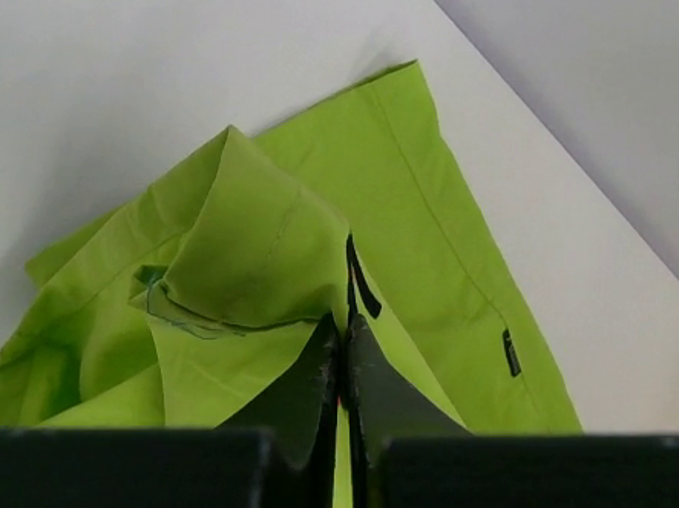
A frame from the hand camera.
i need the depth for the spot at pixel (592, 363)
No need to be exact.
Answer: Around 53 cm.
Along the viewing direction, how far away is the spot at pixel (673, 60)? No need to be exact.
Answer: Around 40 cm.
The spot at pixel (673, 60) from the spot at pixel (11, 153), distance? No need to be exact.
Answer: Around 42 cm.
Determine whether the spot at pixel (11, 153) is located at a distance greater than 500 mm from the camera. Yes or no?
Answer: No.
